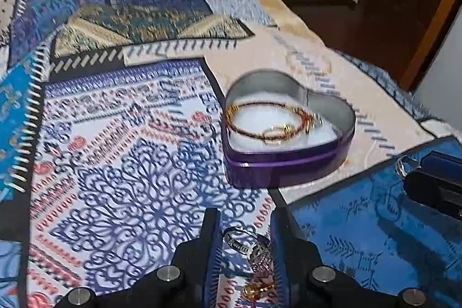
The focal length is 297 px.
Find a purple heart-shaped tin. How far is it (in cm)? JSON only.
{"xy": [291, 165], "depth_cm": 18.9}
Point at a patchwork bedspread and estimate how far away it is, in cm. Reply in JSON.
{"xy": [103, 170], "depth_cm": 20.3}
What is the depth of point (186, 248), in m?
0.094
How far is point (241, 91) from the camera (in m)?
0.238
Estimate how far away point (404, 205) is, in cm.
19.1
